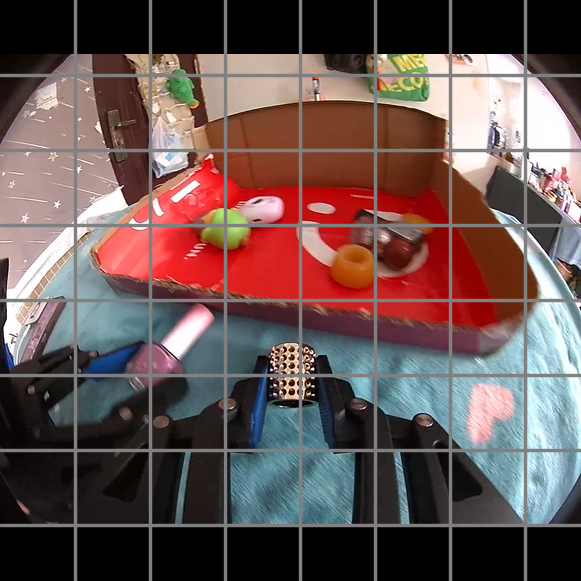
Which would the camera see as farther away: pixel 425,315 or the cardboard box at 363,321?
pixel 425,315
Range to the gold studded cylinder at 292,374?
10.4 cm
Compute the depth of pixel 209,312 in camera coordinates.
15.4 cm
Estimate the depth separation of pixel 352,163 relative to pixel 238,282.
8.3 cm
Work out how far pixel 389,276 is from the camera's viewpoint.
16.9 cm
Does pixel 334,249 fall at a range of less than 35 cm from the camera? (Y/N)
Y
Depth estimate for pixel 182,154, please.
78.0 cm
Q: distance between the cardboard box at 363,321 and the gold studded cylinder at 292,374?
4.3 cm
